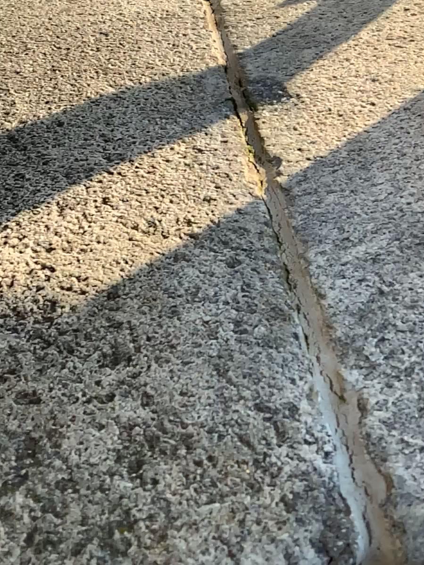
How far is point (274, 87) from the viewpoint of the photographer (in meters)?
0.70

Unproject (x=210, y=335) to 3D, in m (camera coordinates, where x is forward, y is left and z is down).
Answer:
(0.45, 0.00, 0.03)

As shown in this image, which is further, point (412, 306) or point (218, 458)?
point (412, 306)

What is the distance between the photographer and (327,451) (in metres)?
0.38

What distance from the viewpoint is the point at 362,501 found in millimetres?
363

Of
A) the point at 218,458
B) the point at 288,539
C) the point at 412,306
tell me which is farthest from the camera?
the point at 412,306

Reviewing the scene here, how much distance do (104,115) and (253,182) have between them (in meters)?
0.18

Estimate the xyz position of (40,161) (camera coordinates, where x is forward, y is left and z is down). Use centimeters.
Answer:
(62, 14, -10)

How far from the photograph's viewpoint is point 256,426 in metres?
0.40

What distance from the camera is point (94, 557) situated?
0.36 m

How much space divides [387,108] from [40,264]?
13.1 inches

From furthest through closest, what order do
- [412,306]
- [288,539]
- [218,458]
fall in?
1. [412,306]
2. [218,458]
3. [288,539]

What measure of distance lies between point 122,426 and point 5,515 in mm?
69

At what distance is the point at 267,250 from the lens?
0.51 m

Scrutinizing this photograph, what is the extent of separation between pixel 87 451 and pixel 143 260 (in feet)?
0.49

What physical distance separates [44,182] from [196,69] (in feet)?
0.75

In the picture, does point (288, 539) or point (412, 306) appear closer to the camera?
point (288, 539)

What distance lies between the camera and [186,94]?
0.70 m

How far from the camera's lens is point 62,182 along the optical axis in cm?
59

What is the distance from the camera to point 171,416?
1.34 feet

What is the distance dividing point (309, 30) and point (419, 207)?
35 centimetres

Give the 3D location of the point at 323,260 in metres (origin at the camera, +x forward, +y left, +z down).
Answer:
(0.50, -0.07, -0.01)
